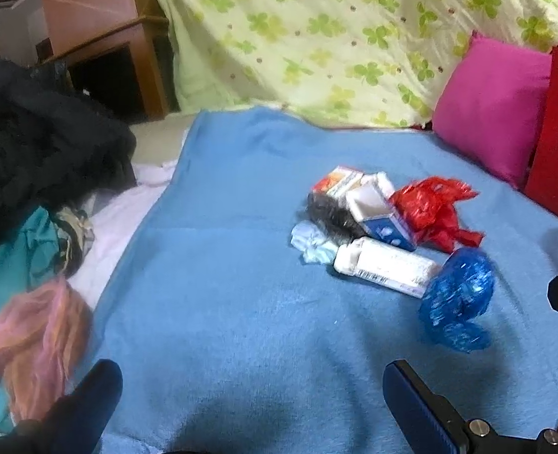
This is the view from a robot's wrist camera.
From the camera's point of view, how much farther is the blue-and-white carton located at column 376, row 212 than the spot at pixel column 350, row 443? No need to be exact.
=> 121 mm.
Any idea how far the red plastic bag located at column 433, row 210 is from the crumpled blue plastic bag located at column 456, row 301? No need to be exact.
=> 149 mm.
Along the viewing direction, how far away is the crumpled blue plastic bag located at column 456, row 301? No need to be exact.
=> 247 mm.
